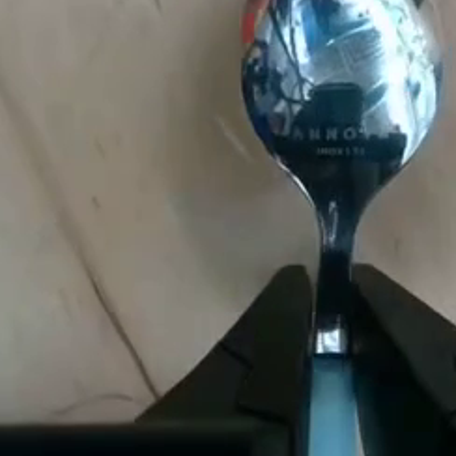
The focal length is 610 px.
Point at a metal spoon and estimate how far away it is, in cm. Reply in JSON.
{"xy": [344, 58], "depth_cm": 8.8}
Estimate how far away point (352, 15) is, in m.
0.09
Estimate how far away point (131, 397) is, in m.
0.12
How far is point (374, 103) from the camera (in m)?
0.09
